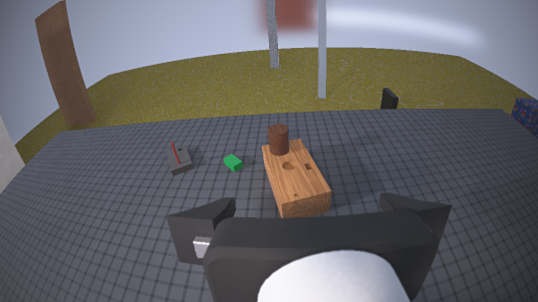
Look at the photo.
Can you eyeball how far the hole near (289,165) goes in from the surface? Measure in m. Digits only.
0.009

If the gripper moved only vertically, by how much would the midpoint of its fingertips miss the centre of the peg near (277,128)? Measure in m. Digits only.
0.204

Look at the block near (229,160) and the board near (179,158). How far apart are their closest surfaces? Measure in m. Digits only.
0.062

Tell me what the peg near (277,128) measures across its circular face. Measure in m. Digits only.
0.033

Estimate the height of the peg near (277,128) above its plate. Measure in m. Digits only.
0.041

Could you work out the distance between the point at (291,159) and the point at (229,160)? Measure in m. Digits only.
0.125

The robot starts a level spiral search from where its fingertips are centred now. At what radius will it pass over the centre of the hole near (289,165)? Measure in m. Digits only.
0.162

